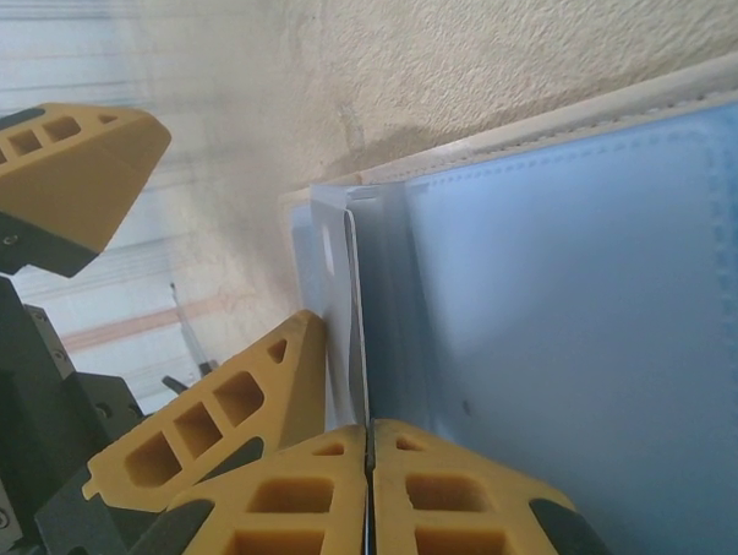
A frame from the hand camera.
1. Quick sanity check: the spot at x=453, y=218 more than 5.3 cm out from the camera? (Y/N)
Y
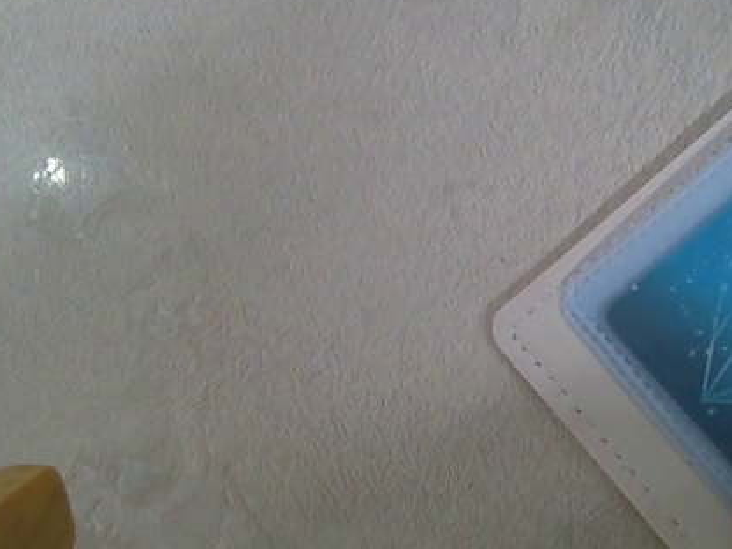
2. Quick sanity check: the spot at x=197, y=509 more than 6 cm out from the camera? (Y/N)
Y
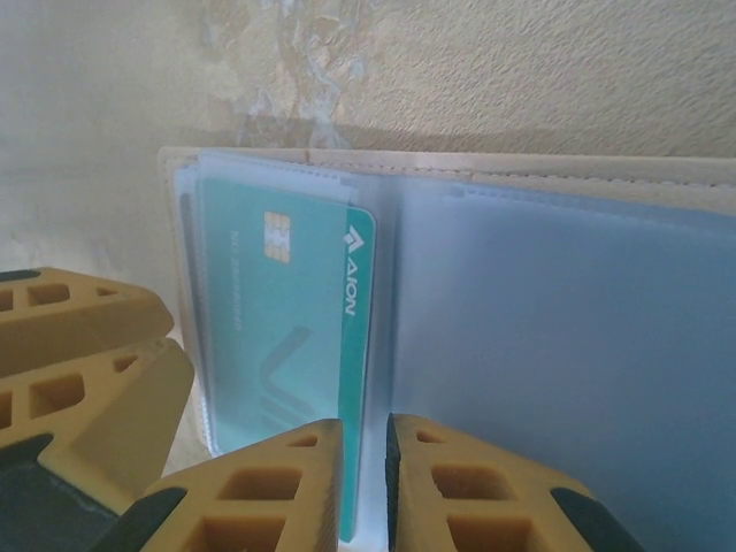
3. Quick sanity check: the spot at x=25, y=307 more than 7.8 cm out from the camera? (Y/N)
Y
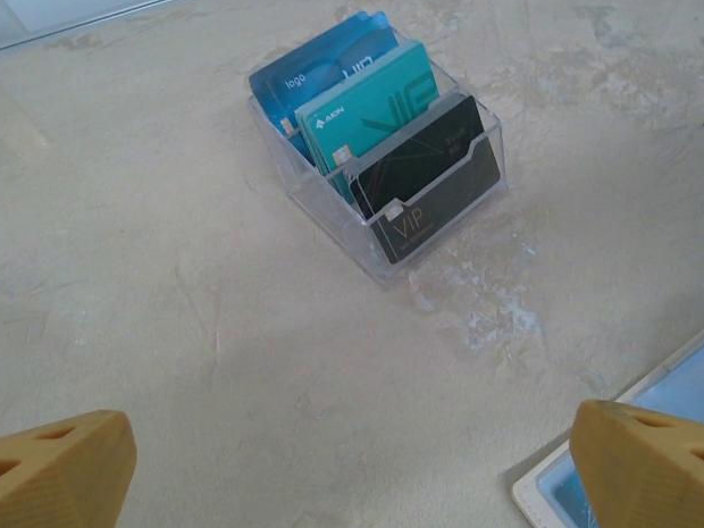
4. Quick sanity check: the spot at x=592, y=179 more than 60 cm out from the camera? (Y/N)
N
